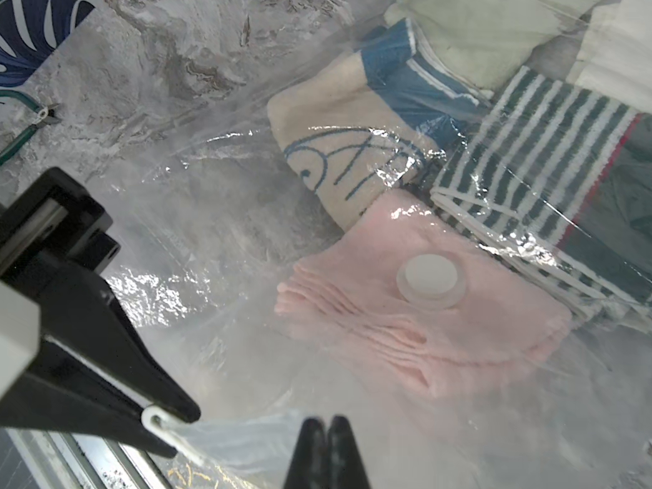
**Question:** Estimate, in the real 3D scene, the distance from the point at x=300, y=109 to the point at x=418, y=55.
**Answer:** Straight line: 14.6 centimetres.

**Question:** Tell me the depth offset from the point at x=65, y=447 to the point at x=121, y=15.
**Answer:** The point at x=121, y=15 is 17.8 centimetres farther back.

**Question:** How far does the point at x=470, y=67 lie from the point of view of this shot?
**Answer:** About 44.3 centimetres.

